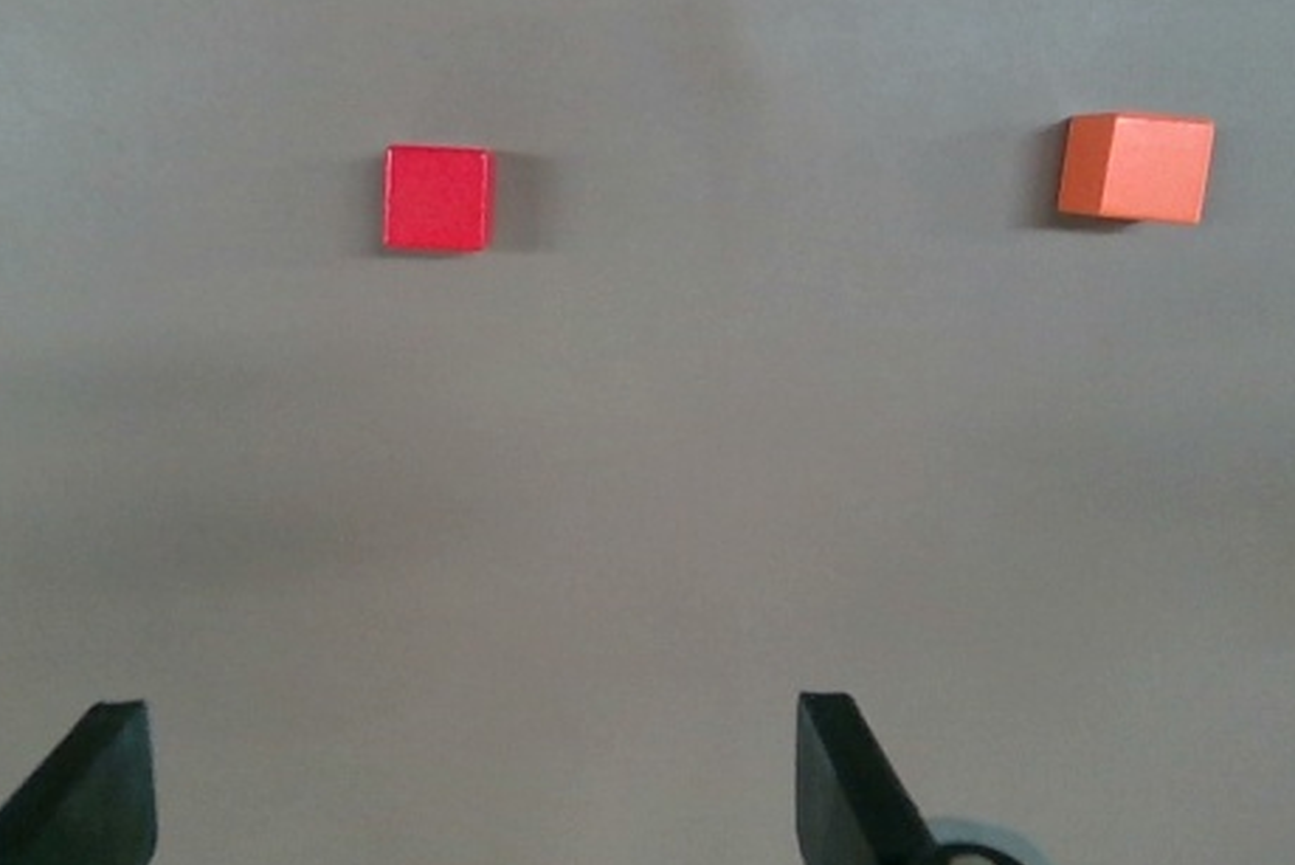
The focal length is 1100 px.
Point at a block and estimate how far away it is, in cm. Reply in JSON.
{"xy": [1138, 167], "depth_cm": 51.5}
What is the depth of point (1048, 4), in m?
0.547
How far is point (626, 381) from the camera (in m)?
0.578
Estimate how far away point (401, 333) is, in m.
0.577
